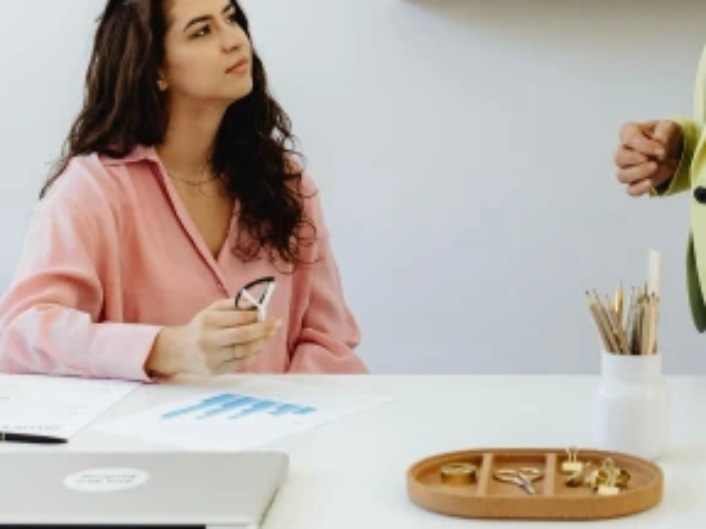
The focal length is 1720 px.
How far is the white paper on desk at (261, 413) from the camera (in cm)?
204.7
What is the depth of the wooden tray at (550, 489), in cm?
164.1
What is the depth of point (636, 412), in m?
1.82
